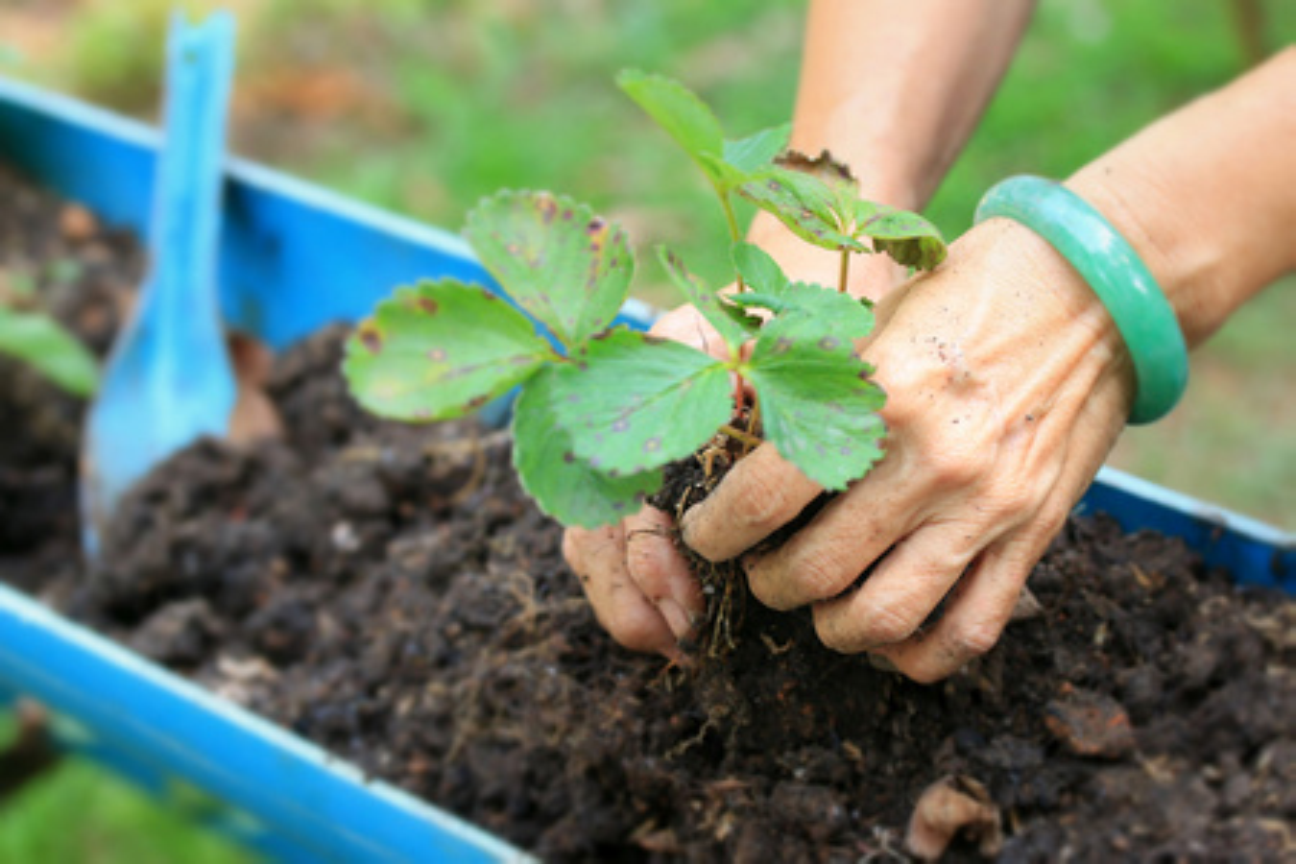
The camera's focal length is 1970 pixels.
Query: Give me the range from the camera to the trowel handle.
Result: about 813 mm
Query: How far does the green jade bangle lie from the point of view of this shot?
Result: about 505 mm
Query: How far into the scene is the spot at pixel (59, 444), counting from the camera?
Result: about 826 mm
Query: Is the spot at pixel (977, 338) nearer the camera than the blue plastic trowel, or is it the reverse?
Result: the spot at pixel (977, 338)
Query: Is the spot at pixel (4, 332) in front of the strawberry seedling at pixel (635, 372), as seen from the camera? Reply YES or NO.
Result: NO
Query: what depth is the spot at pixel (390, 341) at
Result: about 455 mm
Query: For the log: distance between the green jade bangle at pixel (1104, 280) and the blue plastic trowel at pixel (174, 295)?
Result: about 438 mm
